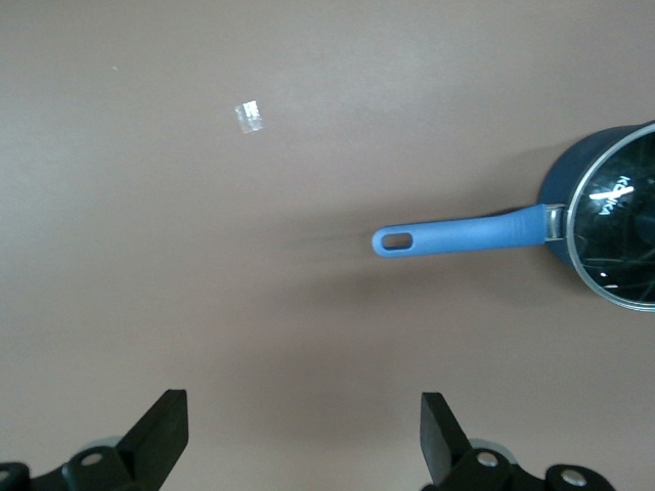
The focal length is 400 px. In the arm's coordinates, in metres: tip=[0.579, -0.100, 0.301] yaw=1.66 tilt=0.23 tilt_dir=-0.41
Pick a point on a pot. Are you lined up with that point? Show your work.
Pot: at (609, 230)
Spot straight below the gripper: (351, 227)
Offset right in the image ≈ 0.245 m
Offset up in the image ≈ 0.013 m
Image right, in the arm's axes = (cos(yaw), sin(yaw)) = (cos(1.66), sin(1.66)) = (-0.089, 0.996)
Image up, in the arm's axes = (-sin(yaw), cos(yaw)) = (-0.996, -0.089)
Move = offset right · image right + offset up · image up = 0.245 · (-0.089, 0.996) + 0.013 · (-0.996, -0.089) = (-0.035, 0.243) m
New position = tip + move = (0.579, -0.100) + (-0.035, 0.243) = (0.544, 0.143) m
Distance to move = √((-0.035)² + 0.243²) = 0.246 m
Lined up (within 0.02 m)? 0.246 ≥ 0.02, so no
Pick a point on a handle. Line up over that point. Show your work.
Handle: at (461, 233)
Spot straight below the gripper: (351, 227)
Offset right in the image ≈ 0.104 m
Offset up in the image ≈ 0.016 m
Image right, in the arm's axes = (cos(yaw), sin(yaw)) = (cos(1.66), sin(1.66)) = (-0.089, 0.996)
Image up, in the arm's axes = (-sin(yaw), cos(yaw)) = (-0.996, -0.089)
Move = offset right · image right + offset up · image up = 0.104 · (-0.089, 0.996) + 0.016 · (-0.996, -0.089) = (-0.025, 0.102) m
New position = tip + move = (0.579, -0.100) + (-0.025, 0.102) = (0.554, 0.002) m
Distance to move = √((-0.025)² + 0.102²) = 0.105 m
Lined up before moving (within 0.02 m)? 0.105 ≥ 0.02, so no
